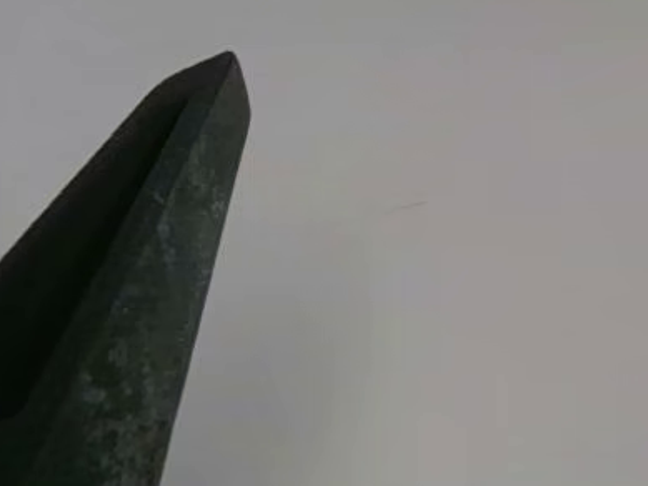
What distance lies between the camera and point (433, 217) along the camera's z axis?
31.1 cm

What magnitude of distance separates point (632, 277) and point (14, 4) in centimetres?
20.5

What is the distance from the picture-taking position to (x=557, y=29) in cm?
33.4

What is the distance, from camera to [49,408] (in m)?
0.083

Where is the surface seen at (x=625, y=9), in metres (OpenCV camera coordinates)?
(0.098, -0.076, 0.335)

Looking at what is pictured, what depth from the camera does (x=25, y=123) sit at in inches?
13.08

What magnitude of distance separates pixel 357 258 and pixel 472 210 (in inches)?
1.40

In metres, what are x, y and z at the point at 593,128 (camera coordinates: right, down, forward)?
(0.082, -0.034, 0.319)

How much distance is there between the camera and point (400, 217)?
312 mm

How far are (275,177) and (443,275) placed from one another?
0.057 m

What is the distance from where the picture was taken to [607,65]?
1.072 feet

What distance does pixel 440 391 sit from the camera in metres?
0.291

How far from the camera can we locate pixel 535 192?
1.022ft

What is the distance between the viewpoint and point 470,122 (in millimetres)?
322

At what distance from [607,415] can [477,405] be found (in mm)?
35

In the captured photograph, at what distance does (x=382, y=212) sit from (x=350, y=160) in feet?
0.062

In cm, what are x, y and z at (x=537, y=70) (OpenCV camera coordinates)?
(6.6, -5.4, 32.8)
